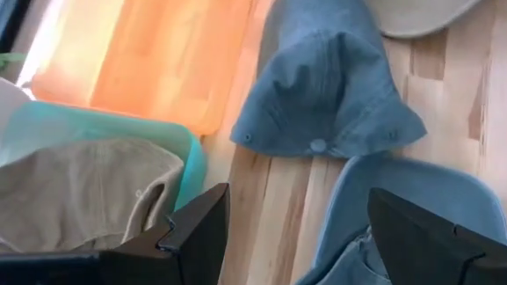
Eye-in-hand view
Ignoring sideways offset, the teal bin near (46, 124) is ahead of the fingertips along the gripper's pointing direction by 19.6 cm.
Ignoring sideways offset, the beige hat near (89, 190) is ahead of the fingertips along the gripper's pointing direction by 16.7 cm.
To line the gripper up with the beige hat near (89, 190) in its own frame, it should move 21.4 cm left and 8.3 cm down.
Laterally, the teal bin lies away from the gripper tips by 26.5 cm left.
